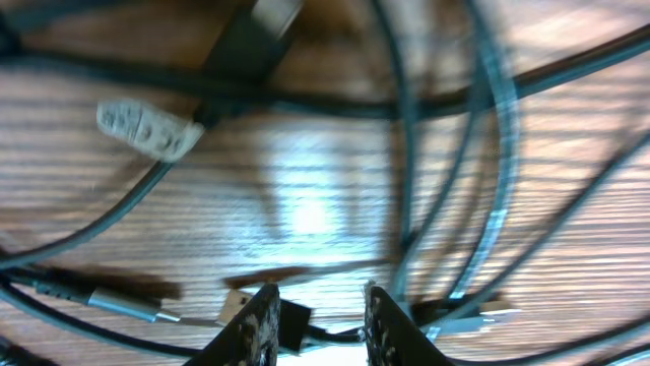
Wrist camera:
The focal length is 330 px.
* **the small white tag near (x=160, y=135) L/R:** Left.
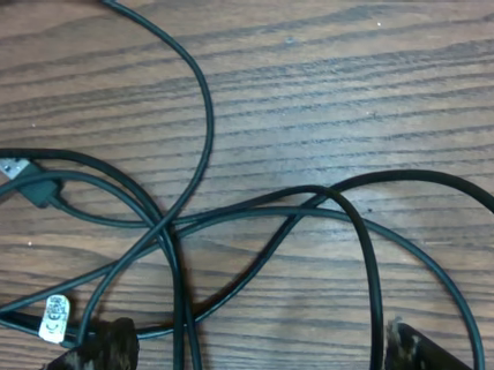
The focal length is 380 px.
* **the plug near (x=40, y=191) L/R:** Left.
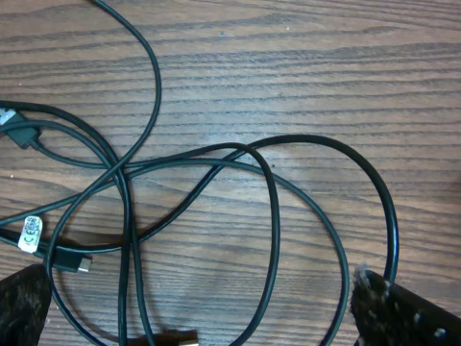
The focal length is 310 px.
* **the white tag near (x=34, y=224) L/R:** Left.
